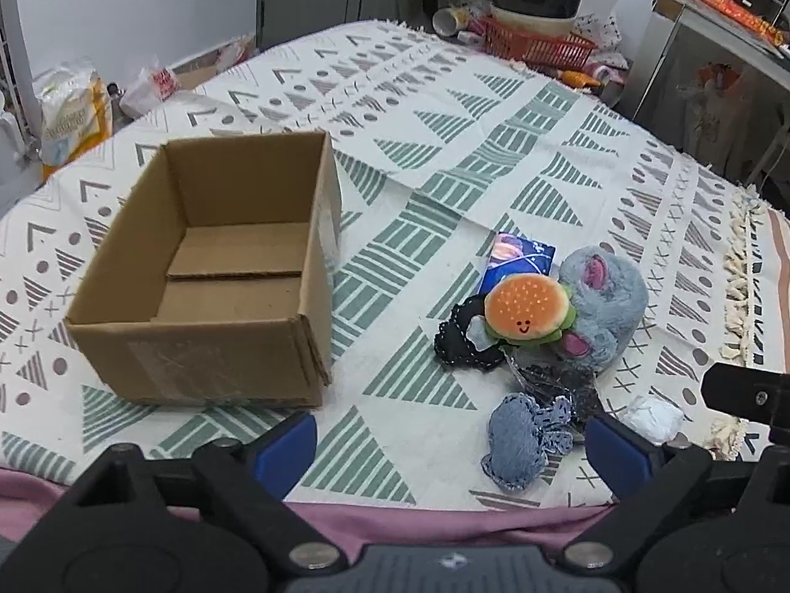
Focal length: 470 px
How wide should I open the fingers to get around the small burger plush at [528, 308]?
61mm.
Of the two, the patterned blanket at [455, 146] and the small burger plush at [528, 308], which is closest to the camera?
The small burger plush.
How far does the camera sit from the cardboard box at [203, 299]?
341mm.
